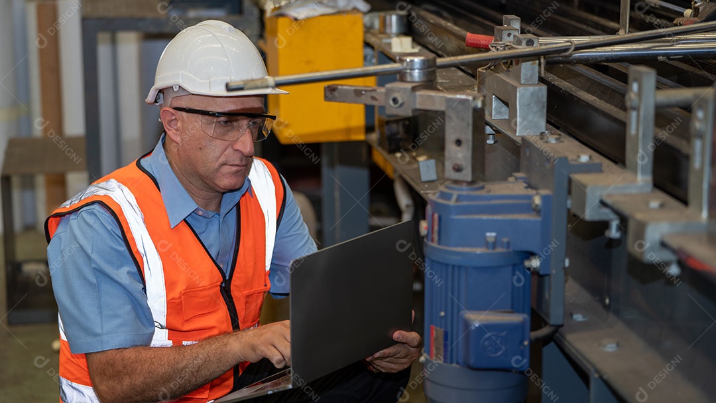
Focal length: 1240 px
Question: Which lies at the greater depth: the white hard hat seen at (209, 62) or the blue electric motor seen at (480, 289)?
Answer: The more distant is the white hard hat.

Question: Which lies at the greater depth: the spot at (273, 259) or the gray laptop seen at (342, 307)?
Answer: The more distant is the spot at (273, 259).

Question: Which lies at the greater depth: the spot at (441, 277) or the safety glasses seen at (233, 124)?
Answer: The more distant is the safety glasses seen at (233, 124).

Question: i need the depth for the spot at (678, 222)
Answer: 171.2 centimeters from the camera.

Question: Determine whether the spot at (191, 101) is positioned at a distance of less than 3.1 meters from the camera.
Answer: yes

